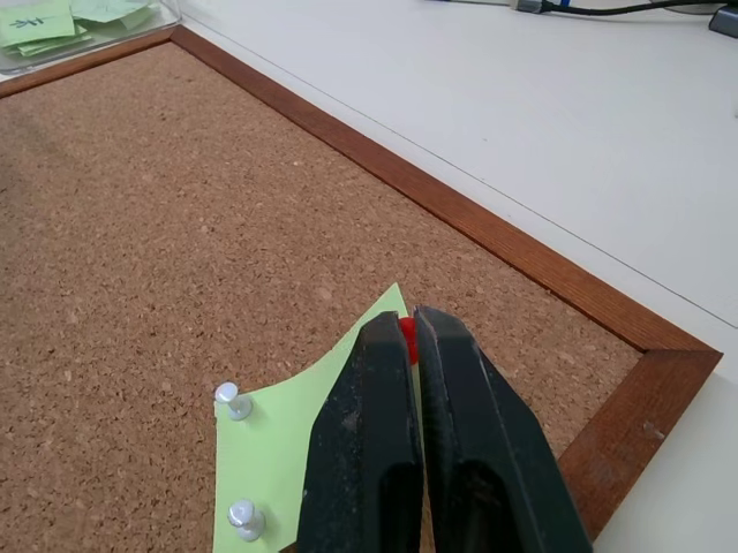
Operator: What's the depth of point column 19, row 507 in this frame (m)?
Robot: 0.128 metres
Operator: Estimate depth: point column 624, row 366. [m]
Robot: 0.152 metres
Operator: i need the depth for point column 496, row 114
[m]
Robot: 0.275 metres
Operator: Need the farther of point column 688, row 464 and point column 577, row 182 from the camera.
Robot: point column 577, row 182
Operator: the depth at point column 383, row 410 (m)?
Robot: 0.066 metres
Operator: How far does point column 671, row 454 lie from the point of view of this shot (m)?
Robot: 0.144 metres
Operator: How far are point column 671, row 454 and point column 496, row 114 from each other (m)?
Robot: 0.204 metres
